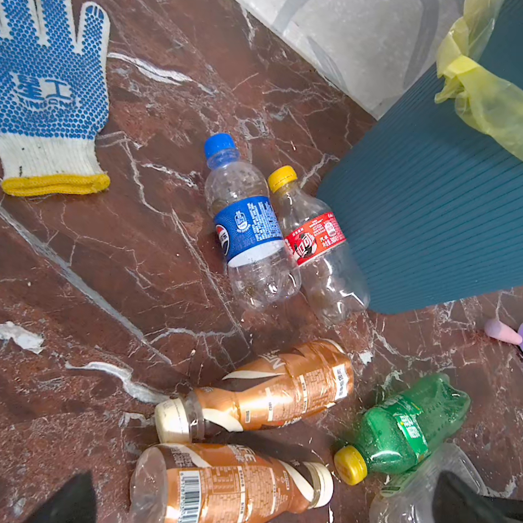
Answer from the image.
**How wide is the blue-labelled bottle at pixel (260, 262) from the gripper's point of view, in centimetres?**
5.4 cm

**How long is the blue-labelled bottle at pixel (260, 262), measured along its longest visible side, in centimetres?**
15.7 cm

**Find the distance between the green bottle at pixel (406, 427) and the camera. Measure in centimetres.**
35.5 cm

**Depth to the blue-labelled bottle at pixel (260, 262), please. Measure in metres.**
0.317 m

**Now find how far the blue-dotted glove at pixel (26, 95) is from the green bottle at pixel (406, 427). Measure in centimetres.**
43.2 cm

